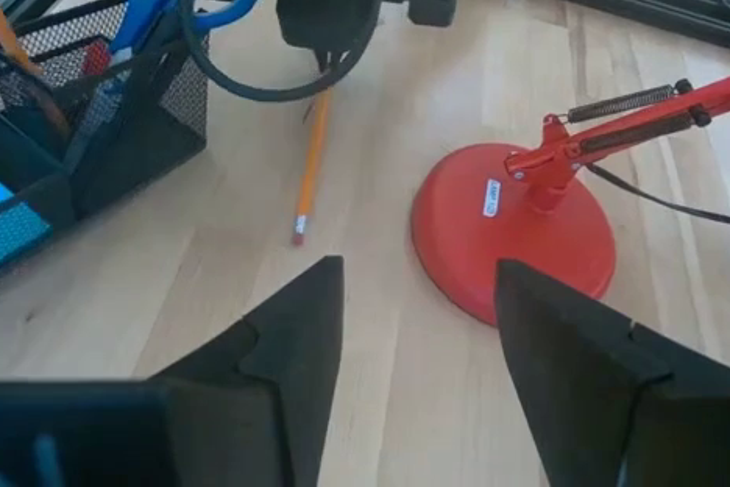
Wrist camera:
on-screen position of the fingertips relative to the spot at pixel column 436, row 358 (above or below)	above
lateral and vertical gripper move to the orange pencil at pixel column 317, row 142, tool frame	2.2 in left, then 1.3 in down
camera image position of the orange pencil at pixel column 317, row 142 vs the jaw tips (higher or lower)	higher
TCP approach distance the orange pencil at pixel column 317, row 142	11.2 in
